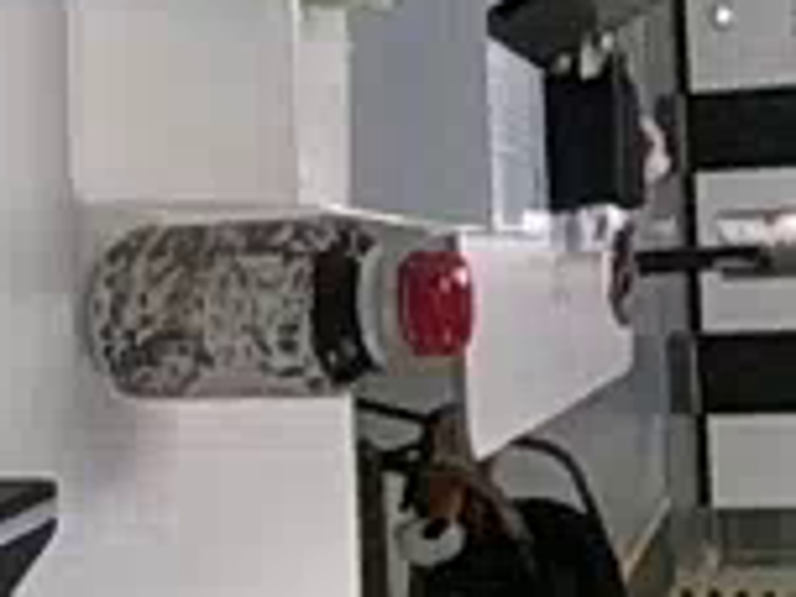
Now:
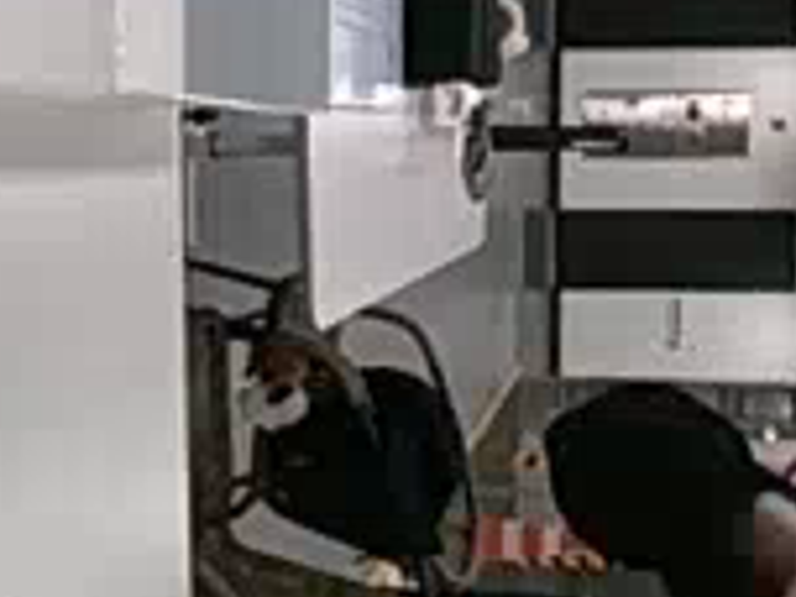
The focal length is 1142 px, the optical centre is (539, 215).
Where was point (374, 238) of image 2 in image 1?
[525, 366]
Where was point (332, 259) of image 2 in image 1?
[485, 388]
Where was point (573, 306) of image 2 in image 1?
[721, 432]
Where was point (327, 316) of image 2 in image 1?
[481, 446]
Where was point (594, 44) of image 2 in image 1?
[727, 165]
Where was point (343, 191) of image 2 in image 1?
[493, 318]
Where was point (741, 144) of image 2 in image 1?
out of view
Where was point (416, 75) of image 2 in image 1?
[561, 200]
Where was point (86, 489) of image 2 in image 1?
out of view
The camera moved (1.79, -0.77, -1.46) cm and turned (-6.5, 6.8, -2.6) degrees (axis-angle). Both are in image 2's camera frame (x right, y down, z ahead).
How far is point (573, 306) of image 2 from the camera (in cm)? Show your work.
Same point in image 1: (721, 432)
Lens distortion: small
Without the rotation = (721, 432) rotated by (6.5, -6.8, 2.6) degrees = (575, 303)
Shift in y = 303 − 306 = -3 px, too small to triangulate
Depth by eye ≈ 609.6 cm
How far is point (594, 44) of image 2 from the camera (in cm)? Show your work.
Same point in image 1: (727, 165)
Lens distortion: small
Without the rotation = (727, 165) rotated by (6.5, -6.8, 2.6) degrees = (596, 41)
Shift in y = 41 − 44 = -3 px, too small to triangulate
Depth by eye ≈ 591.8 cm
